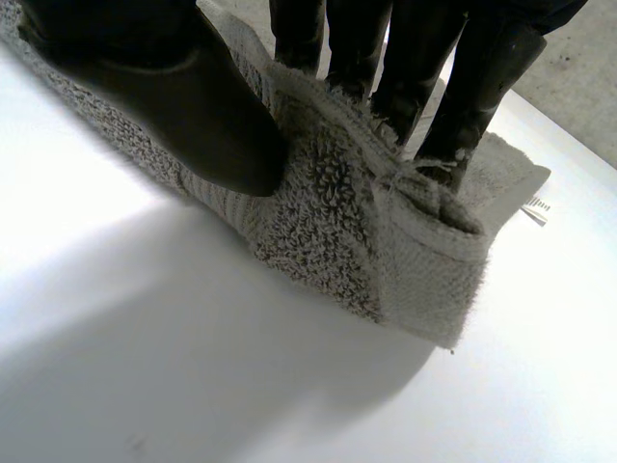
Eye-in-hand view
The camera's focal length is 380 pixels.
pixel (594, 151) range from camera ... 59.1 cm
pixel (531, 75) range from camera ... 61.6 cm
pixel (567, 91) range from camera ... 59.3 cm
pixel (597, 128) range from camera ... 58.3 cm
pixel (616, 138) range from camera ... 57.2 cm
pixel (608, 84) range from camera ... 55.9 cm
